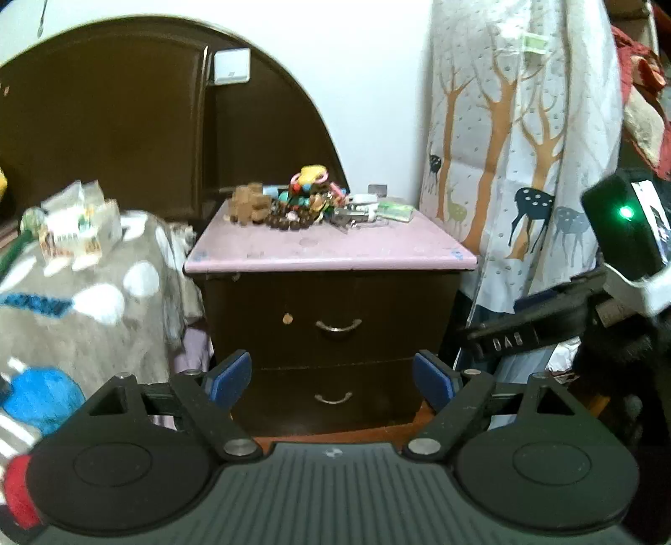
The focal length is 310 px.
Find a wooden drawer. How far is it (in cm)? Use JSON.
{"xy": [394, 315], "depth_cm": 53.6}
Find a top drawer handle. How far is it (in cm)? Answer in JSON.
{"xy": [320, 324], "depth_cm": 51.5}
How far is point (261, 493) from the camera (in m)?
0.04
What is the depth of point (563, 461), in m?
0.04
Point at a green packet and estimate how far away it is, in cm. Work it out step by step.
Location: (392, 211)
Edge pixels: (377, 207), (412, 214)
Apparent size = sqrt((412 - 377)^2 + (214 - 207)^2) = 36 px
Real size: about 7.5 cm
Distance = focal length * real size / apparent size = 310 * 7.5 / 36 = 64.6 cm
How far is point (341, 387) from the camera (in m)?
0.61
